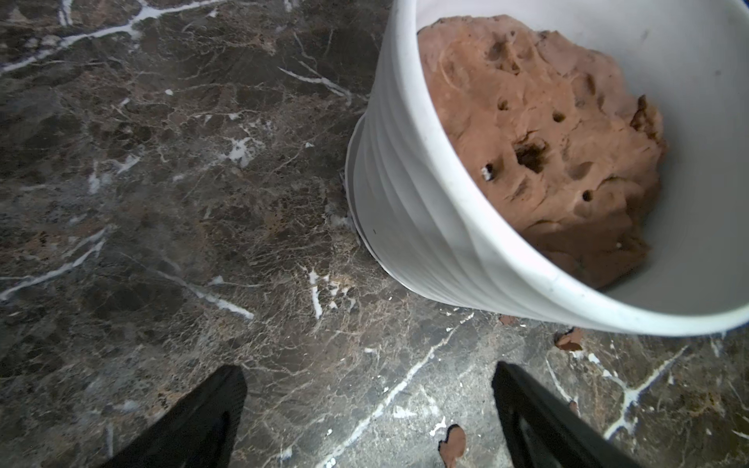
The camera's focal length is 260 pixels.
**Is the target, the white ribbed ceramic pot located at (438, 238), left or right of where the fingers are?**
right

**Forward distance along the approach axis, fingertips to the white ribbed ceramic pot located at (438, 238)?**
3 centimetres

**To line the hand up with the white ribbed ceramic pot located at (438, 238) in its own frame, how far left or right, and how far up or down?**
3 centimetres right / 4 centimetres up

